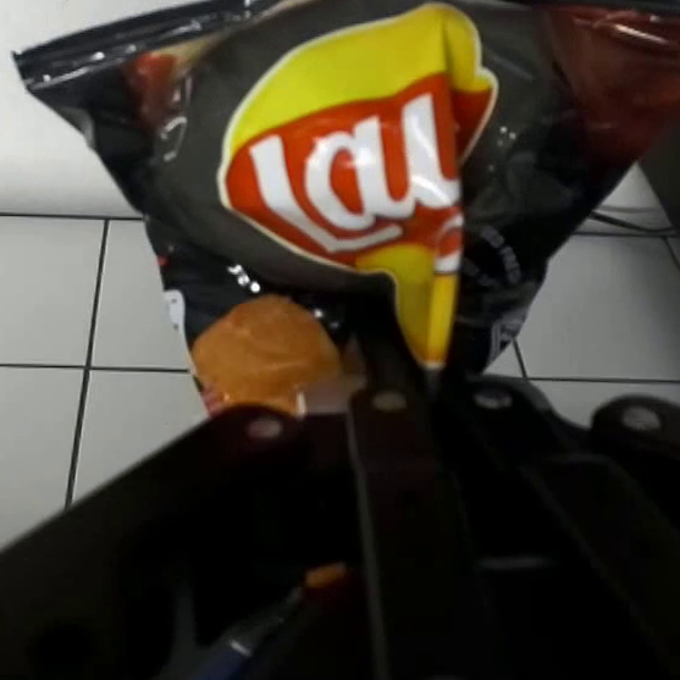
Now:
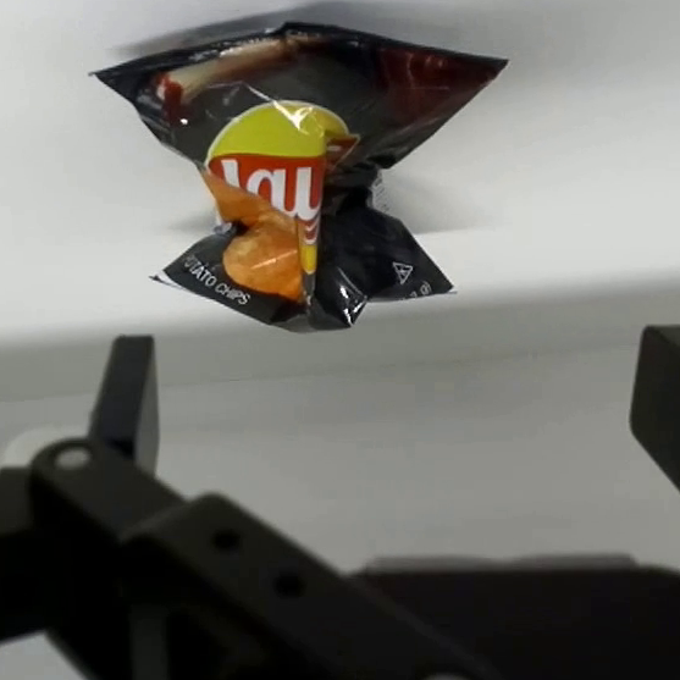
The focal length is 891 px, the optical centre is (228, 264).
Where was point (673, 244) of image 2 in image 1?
out of view
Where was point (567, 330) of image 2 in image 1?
out of view
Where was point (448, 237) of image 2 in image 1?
out of view
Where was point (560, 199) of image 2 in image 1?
out of view
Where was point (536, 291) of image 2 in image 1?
out of view
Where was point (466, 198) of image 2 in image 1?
out of view
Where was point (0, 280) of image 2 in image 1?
out of view
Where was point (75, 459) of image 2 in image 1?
on the gripper
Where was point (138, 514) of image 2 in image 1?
on the gripper
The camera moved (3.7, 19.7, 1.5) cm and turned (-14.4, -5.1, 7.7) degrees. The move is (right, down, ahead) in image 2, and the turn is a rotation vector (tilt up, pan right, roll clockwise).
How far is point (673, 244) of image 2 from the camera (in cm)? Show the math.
Match in image 1: out of view, so can't triangulate
Depth ≈ 43.7 cm
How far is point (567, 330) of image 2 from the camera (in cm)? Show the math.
Match in image 1: out of view, so can't triangulate
Depth ≈ 50.6 cm
